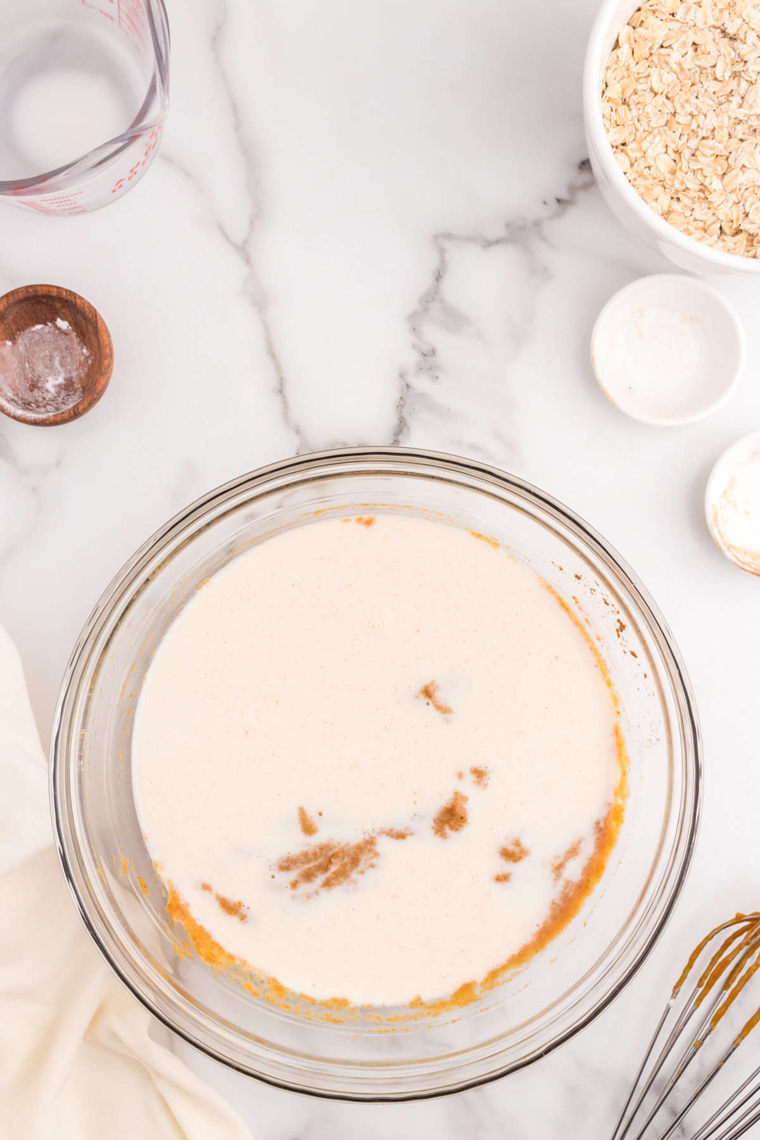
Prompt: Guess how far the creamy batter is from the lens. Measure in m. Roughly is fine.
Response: 0.48

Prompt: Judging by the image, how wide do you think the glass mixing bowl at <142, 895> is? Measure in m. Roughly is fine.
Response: 0.27

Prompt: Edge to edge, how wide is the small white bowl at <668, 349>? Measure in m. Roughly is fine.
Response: 0.06

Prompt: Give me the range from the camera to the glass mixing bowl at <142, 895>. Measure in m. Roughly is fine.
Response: 0.50

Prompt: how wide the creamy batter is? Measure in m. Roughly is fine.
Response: 0.20

